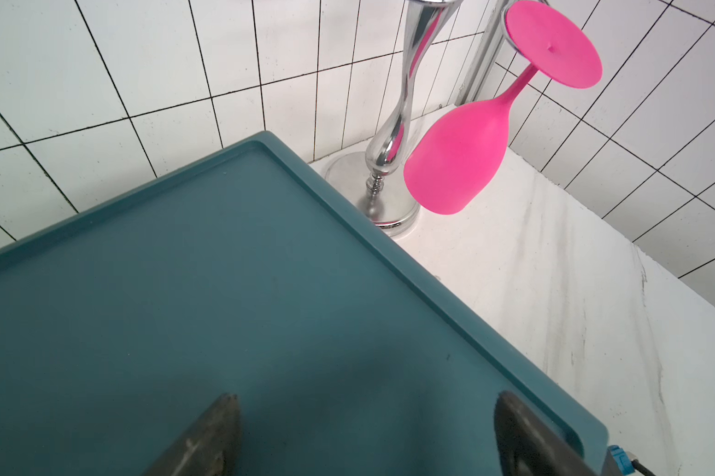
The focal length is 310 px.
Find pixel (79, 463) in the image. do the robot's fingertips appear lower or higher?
Higher
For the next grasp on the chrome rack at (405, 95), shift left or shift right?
right
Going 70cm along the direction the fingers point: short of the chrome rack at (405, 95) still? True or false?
False
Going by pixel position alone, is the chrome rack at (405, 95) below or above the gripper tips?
Above
